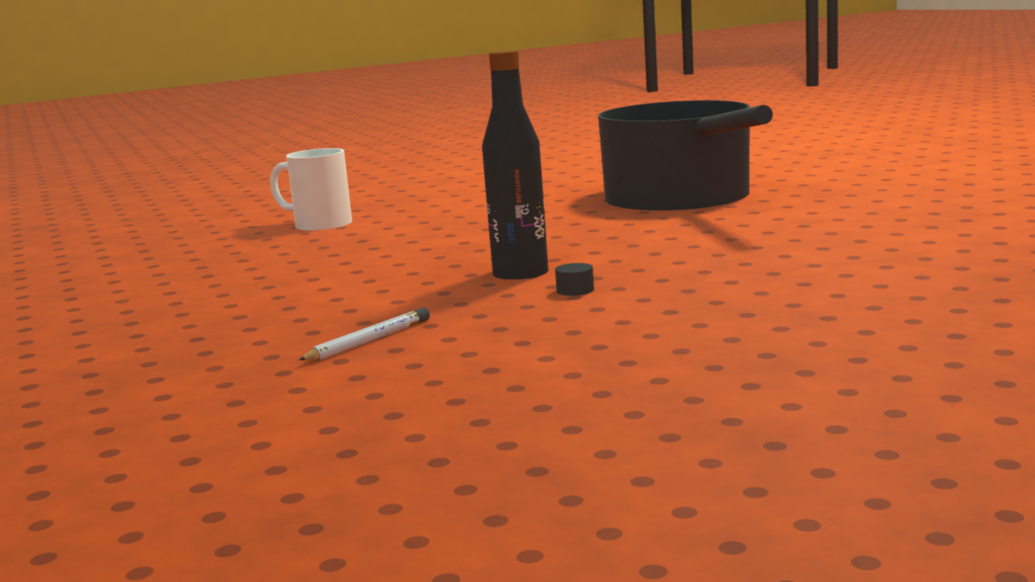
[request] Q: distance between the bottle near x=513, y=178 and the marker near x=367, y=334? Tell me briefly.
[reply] Roughly 0.25 meters.
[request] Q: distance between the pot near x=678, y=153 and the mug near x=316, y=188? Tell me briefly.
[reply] Roughly 0.47 meters.
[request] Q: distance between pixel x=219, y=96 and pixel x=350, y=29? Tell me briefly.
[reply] Roughly 0.86 meters.
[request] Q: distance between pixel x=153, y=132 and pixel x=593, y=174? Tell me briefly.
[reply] Roughly 1.42 meters.
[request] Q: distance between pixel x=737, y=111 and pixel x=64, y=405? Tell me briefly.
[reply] Roughly 0.79 meters.
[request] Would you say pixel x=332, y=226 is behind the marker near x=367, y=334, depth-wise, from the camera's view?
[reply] yes
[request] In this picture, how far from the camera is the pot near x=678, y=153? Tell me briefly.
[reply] Estimated at 1.45 meters.
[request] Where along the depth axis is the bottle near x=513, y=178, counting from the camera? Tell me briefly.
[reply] Depth: 1.17 meters.
